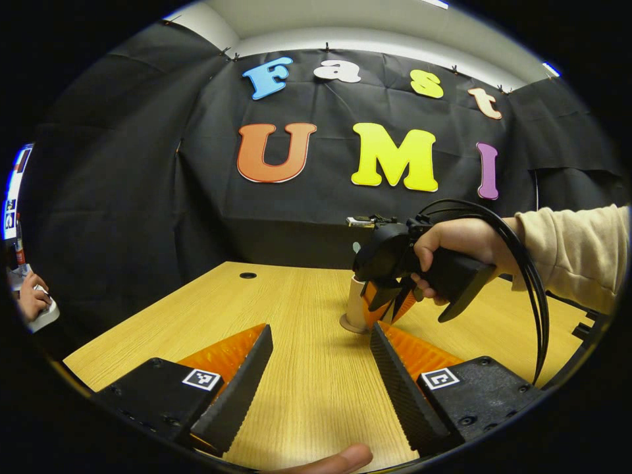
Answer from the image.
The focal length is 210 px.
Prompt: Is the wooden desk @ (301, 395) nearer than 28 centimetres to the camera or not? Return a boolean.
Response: true

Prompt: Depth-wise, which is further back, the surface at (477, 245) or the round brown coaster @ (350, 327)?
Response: round brown coaster @ (350, 327)

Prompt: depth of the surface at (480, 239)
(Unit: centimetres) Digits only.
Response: 16.2

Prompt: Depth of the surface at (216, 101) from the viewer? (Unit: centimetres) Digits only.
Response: 60.8

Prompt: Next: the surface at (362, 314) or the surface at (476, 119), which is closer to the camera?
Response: surface at (362, 314)

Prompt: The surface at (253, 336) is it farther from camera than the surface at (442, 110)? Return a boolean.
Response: false

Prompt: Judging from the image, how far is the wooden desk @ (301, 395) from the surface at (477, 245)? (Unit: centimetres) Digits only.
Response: 25.6

